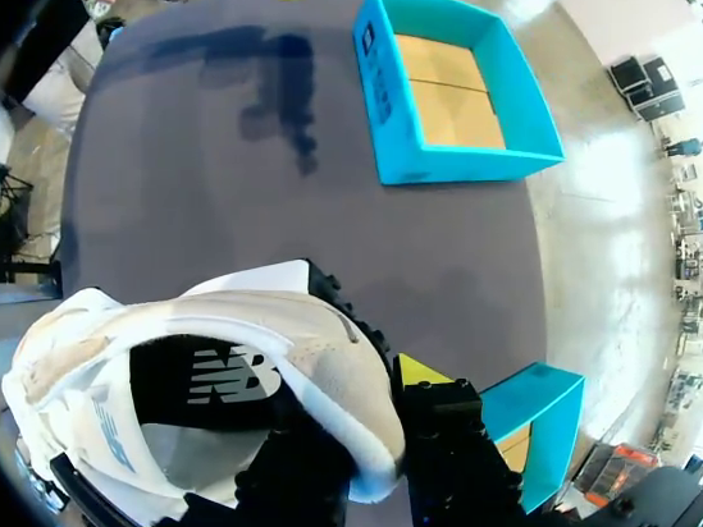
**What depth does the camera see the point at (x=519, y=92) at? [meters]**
0.372 m

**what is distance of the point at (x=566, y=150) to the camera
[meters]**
1.590 m

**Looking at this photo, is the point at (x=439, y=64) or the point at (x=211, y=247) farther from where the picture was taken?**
the point at (x=439, y=64)

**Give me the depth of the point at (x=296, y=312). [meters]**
0.091 m

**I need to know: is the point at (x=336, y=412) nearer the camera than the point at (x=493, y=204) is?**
yes

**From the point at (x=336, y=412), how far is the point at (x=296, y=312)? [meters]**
0.037 m

